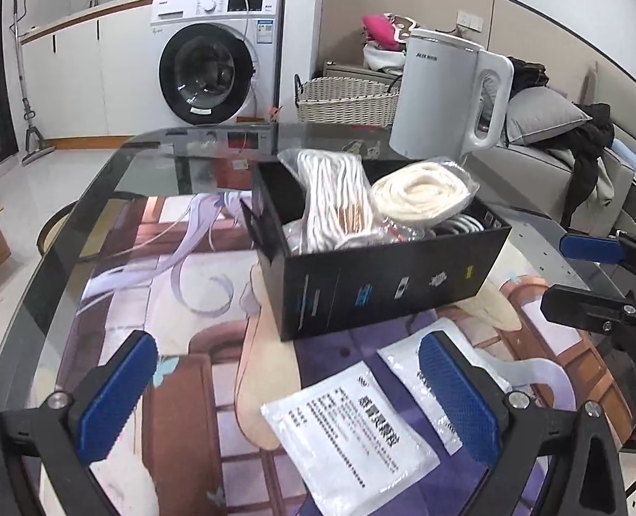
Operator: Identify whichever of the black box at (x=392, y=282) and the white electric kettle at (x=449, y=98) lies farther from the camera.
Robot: white electric kettle
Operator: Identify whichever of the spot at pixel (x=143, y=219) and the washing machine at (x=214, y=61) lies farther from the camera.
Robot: washing machine at (x=214, y=61)
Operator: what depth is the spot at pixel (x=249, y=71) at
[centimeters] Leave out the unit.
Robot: 107.7
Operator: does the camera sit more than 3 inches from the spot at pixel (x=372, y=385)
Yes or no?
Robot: yes
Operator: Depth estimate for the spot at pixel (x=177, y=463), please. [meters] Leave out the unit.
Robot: 0.127
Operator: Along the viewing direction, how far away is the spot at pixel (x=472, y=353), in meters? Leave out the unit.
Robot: 0.203
